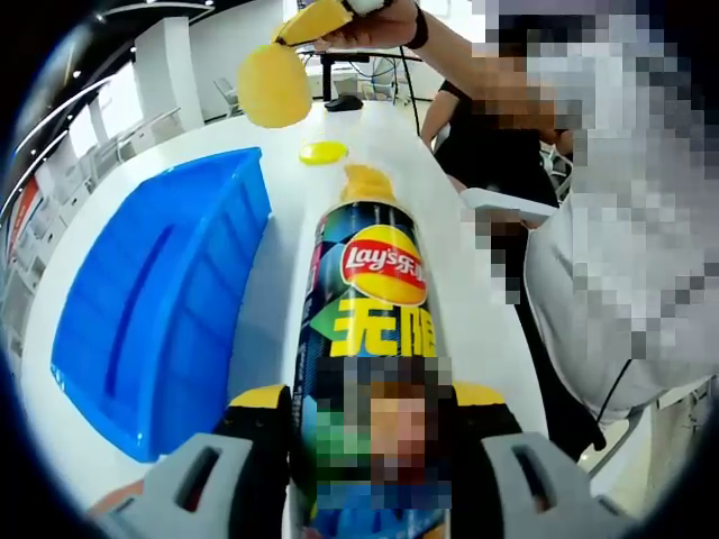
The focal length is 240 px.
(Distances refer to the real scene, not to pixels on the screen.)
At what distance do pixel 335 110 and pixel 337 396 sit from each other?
583mm

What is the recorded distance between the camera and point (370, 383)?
74mm

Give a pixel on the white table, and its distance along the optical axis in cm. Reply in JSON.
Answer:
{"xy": [449, 282], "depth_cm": 17.8}

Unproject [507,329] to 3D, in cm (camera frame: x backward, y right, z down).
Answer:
(-15.3, 10.5, 4.2)

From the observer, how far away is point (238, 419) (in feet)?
0.213

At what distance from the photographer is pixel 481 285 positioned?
0.176 meters

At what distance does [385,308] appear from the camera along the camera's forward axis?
3.72 inches

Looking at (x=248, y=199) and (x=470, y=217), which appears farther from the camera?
(x=470, y=217)

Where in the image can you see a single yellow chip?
[273, 84]

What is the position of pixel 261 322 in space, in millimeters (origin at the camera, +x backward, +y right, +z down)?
(-153, -75, 34)

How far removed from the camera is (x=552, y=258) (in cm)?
22.3

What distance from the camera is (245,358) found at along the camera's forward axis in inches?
5.37

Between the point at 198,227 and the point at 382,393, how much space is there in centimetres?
12.3

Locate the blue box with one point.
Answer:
(156,303)

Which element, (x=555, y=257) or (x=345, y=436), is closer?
(x=345, y=436)

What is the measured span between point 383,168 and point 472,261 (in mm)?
167

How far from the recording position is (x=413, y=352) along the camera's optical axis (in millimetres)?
88

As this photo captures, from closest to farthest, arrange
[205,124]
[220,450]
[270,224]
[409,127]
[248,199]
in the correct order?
[220,450] < [248,199] < [270,224] < [409,127] < [205,124]

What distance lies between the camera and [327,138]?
1.140 feet

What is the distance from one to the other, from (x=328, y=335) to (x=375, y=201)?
0.261 ft

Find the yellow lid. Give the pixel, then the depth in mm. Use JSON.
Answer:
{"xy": [321, 152], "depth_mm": 296}
